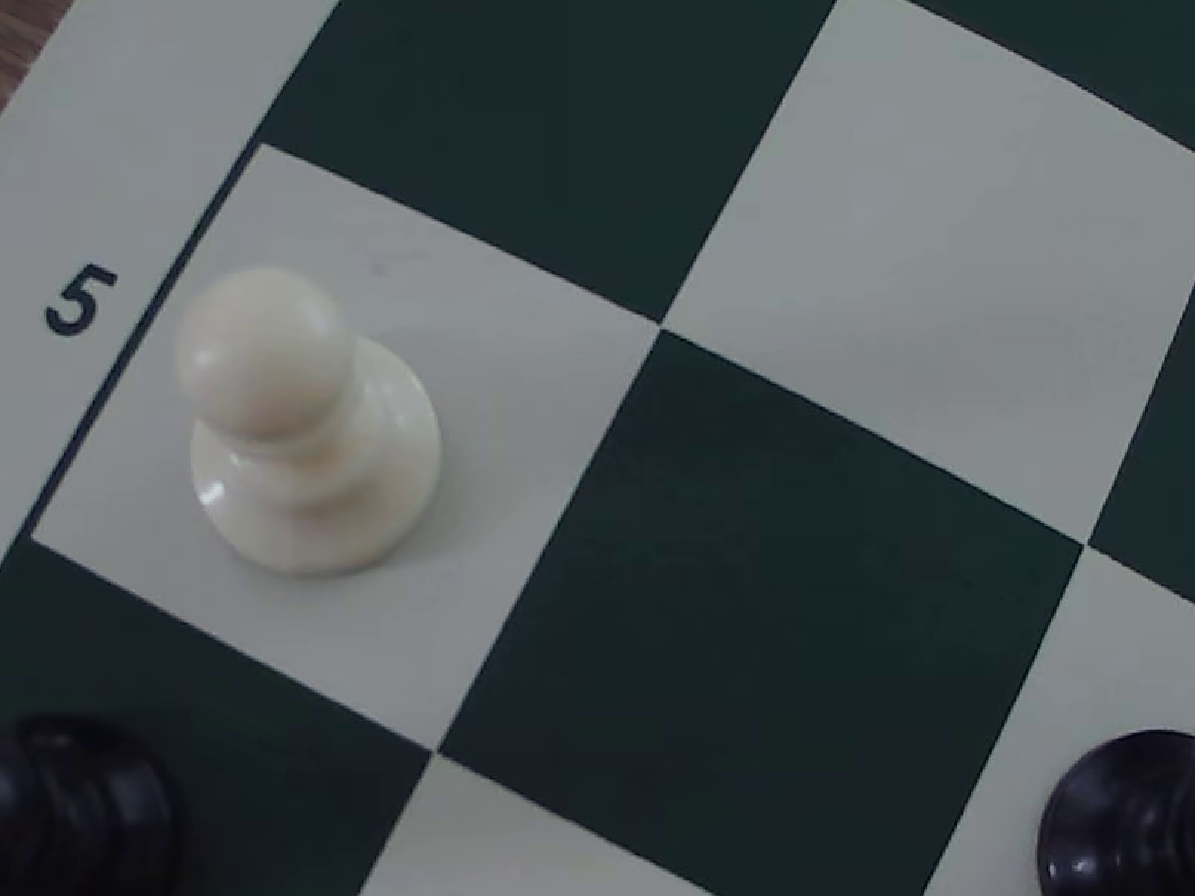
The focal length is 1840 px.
**Q: distance between the cream pawn at pixel (305, 421) and the green square at pixel (761, 642)? I need it in cm.**
It comes to 4.1 centimetres.

**What width must the gripper clear to close on the green square at pixel (761, 642)? I need it in cm.**
Looks like 3.7 centimetres.

**What distance separates the cream pawn at pixel (305, 421) from the camera? I need it in cm.**
11.5 centimetres from the camera.

**Compare the depth of the green square at pixel (761, 642) and the black pawn at pixel (24, 831); which is closer to the camera?**
That's the black pawn.

